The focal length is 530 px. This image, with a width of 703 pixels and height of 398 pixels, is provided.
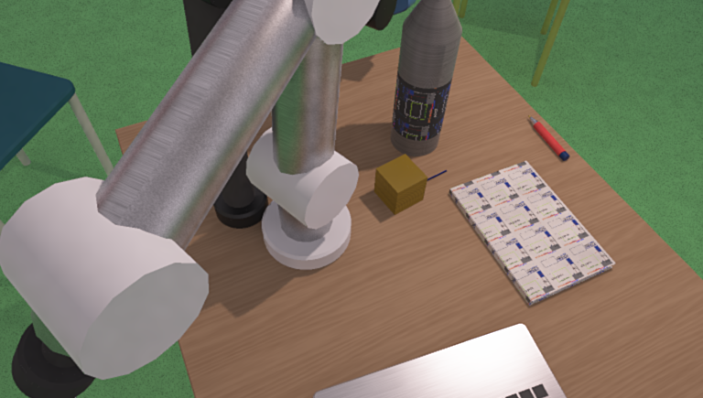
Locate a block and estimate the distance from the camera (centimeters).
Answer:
[400,184], 82.3 centimeters

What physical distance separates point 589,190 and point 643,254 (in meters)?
0.136

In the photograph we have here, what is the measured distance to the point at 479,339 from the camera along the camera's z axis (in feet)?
2.362

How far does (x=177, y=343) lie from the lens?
4.901 ft

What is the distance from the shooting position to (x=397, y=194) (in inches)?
32.12

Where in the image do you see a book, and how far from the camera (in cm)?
[530,231], 82.9 cm

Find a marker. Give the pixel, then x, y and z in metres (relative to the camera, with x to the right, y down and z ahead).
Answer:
[549, 139], at (0.356, -0.107, 0.953)

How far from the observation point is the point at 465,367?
69.6 centimetres

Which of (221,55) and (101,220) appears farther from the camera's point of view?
(221,55)

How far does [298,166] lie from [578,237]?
0.461 meters

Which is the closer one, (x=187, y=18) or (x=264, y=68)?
(x=264, y=68)

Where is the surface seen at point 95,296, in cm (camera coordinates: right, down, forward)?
(-16.3, 6.2, 33.9)

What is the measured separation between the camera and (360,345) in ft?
2.377

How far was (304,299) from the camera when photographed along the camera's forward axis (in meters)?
0.765

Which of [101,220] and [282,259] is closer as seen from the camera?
[101,220]

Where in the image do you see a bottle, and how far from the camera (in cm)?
(425, 71), 79.2 cm

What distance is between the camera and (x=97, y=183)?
41.0 centimetres

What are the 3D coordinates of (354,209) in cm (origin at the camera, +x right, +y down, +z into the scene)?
(0.5, 1.8, 86.5)

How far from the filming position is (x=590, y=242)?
0.819m

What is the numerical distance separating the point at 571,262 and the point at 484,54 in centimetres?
170.8

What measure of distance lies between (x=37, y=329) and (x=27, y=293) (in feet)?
0.199
